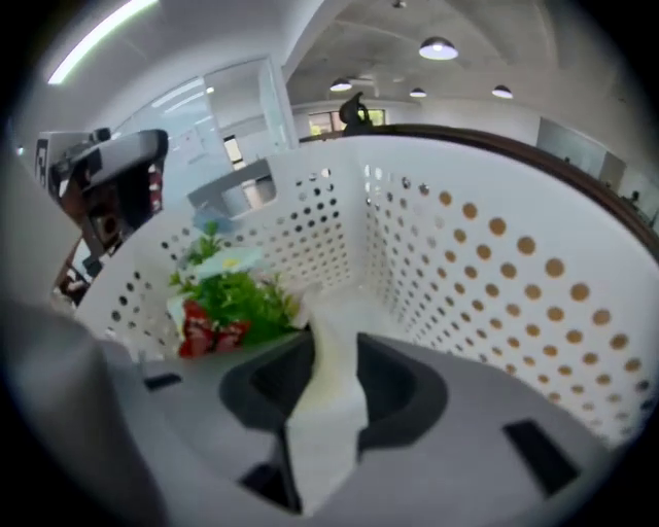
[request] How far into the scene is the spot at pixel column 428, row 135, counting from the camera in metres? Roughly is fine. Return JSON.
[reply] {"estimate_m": 0.6}
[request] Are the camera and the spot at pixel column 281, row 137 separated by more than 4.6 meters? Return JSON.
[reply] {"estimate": false}
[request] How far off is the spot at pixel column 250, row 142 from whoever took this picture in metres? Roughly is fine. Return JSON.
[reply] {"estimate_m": 3.7}
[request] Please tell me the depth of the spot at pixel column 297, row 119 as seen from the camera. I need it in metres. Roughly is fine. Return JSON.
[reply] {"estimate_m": 4.0}
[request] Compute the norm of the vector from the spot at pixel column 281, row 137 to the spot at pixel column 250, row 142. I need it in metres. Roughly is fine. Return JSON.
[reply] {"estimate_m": 2.8}
